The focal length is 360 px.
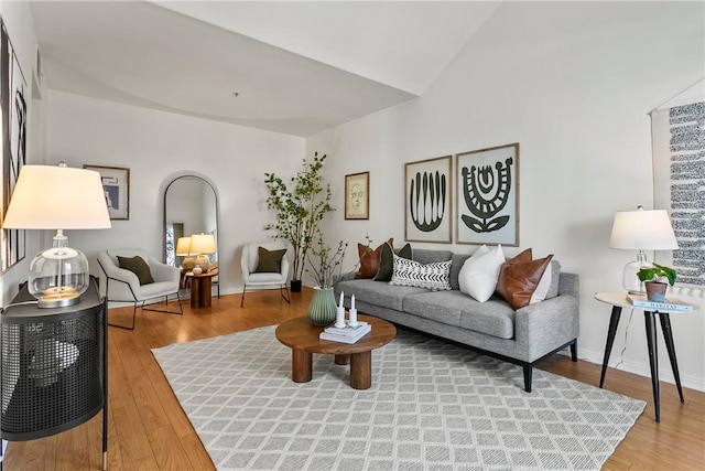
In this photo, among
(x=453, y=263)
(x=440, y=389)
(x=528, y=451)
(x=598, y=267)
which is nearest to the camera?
(x=528, y=451)

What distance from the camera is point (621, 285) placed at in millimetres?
2799

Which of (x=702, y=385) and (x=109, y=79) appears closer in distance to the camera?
(x=702, y=385)

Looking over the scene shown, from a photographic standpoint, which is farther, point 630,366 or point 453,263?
point 453,263

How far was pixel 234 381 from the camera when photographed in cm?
254

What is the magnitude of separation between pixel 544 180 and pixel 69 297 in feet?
11.6

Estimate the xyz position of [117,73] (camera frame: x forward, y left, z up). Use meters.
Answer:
(3.74, 2.44, 1.68)

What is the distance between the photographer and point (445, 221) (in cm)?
411

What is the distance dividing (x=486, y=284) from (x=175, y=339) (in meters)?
2.91

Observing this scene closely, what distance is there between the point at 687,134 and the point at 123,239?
227 inches

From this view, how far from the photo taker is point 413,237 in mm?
4500

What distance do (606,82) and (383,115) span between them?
8.58 ft

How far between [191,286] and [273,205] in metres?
1.89

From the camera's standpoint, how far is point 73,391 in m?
1.57

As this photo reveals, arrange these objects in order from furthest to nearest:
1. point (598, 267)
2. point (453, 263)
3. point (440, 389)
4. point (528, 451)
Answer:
point (453, 263)
point (598, 267)
point (440, 389)
point (528, 451)

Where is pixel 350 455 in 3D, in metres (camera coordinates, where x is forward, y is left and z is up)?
(1.75, 0.01, -1.06)

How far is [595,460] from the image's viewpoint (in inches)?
67.4

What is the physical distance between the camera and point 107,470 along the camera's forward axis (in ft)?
5.43

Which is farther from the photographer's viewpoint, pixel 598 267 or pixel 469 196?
pixel 469 196

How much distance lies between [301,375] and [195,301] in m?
2.82

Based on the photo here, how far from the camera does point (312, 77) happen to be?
389cm

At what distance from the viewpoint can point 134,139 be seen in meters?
4.77

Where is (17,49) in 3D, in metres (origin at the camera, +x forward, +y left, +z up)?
(2.19, 2.04, 1.13)
